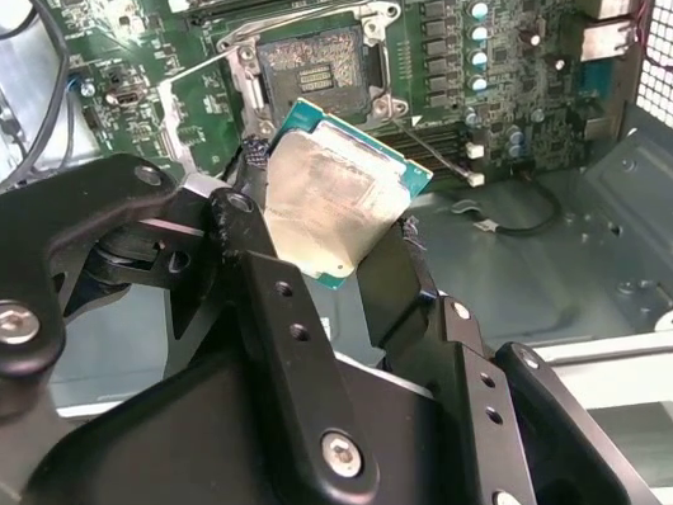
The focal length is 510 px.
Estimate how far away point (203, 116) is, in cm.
30.8
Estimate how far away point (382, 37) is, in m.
0.276
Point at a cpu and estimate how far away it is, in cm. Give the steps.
Location: (337, 202)
Edge pixels: (267, 163), (383, 231)
Size in pixels = sqrt((383 - 267)**2 + (231 - 163)**2) = 134 px
Physical size ~ 4.0 cm
Depth = focal length * physical size / size in pixels = 510 * 4.0 / 134 = 15.2 cm
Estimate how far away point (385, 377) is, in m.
0.090
